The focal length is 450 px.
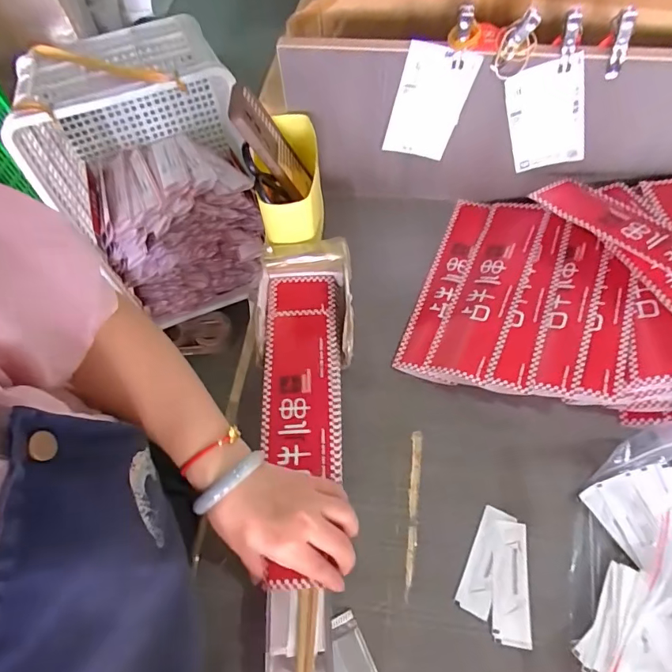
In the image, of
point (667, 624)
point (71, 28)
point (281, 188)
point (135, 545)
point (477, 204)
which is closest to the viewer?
point (135, 545)

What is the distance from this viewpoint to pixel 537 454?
457 mm

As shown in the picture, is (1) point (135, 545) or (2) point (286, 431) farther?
(2) point (286, 431)

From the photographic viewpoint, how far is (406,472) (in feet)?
1.501

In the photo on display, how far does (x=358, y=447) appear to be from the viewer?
470mm

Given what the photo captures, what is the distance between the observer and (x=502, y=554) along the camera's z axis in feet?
1.354

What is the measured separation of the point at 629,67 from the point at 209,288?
3.452 feet

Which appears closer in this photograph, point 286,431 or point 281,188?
point 286,431

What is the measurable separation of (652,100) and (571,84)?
0.091 metres

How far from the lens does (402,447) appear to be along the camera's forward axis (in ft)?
1.540

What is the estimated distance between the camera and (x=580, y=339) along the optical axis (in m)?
0.472

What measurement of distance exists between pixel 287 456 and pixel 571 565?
0.909 ft

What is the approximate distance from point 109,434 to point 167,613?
119 millimetres

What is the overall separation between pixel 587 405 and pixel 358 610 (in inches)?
12.12

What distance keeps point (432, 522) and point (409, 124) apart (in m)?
0.445

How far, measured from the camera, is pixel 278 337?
0.504 meters

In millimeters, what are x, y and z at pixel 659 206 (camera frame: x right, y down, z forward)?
(375, -150, 523)

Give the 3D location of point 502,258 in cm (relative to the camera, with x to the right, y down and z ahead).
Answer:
(20.5, -9.5, 55.5)

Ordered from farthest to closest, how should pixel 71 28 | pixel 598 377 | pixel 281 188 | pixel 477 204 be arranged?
pixel 71 28 → pixel 477 204 → pixel 281 188 → pixel 598 377

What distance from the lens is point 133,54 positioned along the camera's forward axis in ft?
3.232

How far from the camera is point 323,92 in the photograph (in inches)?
21.17

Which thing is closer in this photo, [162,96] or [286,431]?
[286,431]

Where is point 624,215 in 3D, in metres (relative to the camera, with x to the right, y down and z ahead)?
(0.323, -0.135, 0.505)
